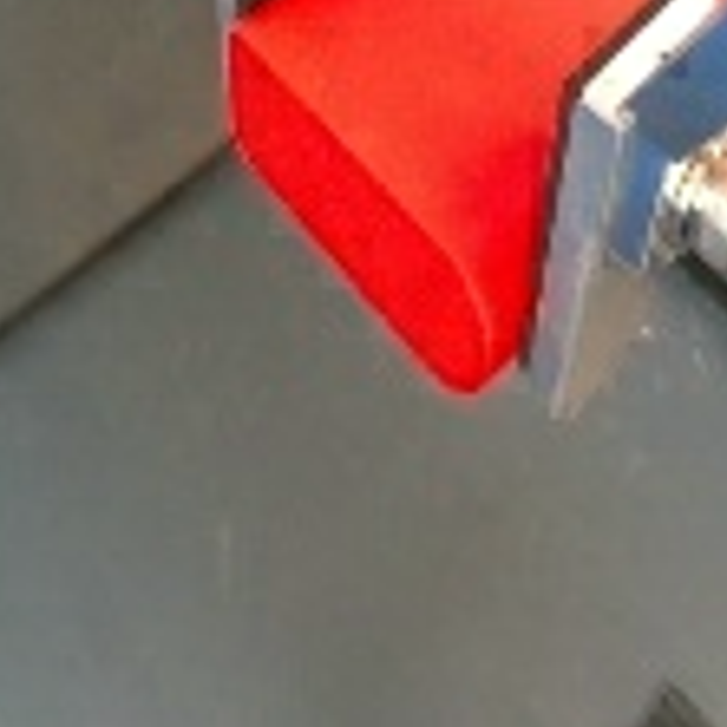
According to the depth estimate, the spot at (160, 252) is 355 millimetres from the camera.
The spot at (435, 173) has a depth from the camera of 137 millimetres.
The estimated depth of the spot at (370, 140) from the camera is 140 millimetres.
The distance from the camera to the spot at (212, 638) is 298 millimetres.
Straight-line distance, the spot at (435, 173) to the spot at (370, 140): 10 millimetres.
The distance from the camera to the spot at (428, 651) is 302 millimetres.
